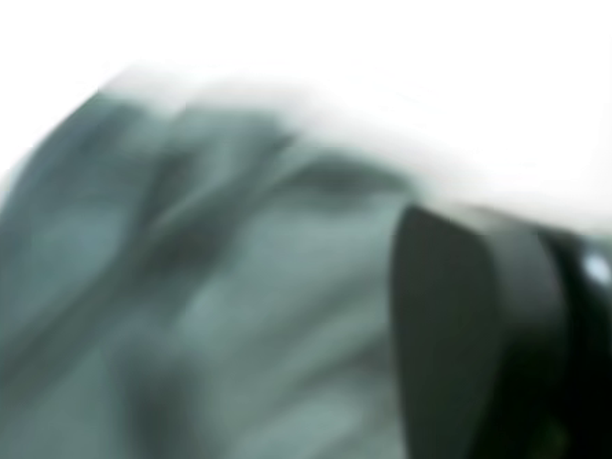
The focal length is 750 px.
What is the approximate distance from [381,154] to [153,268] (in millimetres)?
141

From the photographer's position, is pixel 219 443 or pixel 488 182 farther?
pixel 488 182

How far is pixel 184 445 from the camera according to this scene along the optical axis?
0.247 m

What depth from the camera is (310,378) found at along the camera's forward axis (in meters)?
0.292

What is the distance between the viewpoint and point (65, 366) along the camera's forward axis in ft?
0.734

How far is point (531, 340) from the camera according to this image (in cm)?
7.9

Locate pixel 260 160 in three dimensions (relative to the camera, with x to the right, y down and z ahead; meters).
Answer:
(-0.019, -0.027, 0.304)

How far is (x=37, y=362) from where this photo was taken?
0.217 meters

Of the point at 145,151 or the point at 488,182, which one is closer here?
the point at 145,151

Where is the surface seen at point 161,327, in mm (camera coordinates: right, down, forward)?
(-50, 34, 253)

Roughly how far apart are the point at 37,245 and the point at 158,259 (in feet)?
0.148

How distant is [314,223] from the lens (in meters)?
0.314

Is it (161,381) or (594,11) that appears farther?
(594,11)

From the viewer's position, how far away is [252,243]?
290mm

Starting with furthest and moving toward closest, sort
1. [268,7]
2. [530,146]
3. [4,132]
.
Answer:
[530,146]
[268,7]
[4,132]

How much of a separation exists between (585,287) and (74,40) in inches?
8.56

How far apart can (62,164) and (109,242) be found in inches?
1.18

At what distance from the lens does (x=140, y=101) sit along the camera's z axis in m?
0.270

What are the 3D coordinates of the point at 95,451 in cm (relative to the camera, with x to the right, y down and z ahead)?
(-6.6, 7.0, 22.3)

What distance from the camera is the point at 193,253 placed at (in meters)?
0.269

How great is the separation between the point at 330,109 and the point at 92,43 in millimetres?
116

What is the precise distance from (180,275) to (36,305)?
57mm

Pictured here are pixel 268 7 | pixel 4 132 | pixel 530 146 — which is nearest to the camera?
pixel 4 132
